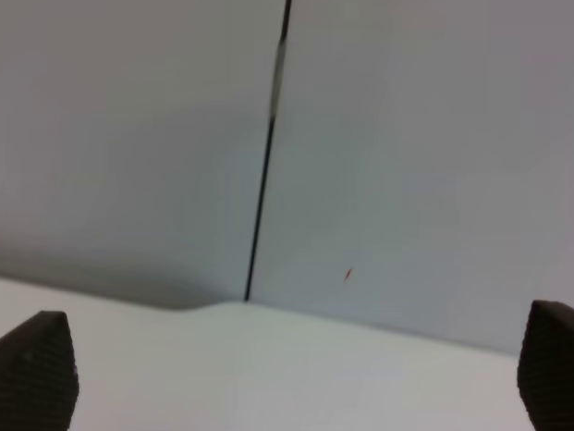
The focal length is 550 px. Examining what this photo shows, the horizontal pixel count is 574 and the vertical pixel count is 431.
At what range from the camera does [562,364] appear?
107 mm

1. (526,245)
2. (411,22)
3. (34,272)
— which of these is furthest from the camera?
(34,272)

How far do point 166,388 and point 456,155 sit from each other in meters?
0.243

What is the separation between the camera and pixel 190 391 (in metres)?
0.370

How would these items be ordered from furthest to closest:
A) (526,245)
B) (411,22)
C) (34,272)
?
(34,272), (526,245), (411,22)

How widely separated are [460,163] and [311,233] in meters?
0.116

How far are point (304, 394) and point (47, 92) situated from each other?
0.901 ft

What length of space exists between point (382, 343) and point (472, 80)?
0.691ft

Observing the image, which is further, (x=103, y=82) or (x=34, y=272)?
(x=34, y=272)

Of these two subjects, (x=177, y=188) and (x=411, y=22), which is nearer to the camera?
(x=411, y=22)

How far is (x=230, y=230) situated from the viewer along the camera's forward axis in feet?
1.408

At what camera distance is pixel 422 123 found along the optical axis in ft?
1.151

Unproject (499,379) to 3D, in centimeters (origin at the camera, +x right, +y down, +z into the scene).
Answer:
(16.1, 12.5, 42.8)

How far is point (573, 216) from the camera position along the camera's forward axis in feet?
1.231

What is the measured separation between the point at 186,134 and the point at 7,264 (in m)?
0.233

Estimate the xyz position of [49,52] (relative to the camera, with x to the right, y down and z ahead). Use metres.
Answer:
(-0.158, -0.108, 0.373)

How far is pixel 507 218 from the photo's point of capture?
38.3 cm

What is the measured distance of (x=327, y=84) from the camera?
0.344 m

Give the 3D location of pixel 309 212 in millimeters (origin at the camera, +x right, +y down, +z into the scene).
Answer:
(16, -2, 401)

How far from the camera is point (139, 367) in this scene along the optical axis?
380mm

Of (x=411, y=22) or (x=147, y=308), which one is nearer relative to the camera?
(x=411, y=22)

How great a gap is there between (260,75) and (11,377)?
0.282 m

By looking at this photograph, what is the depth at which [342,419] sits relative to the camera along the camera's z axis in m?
0.372
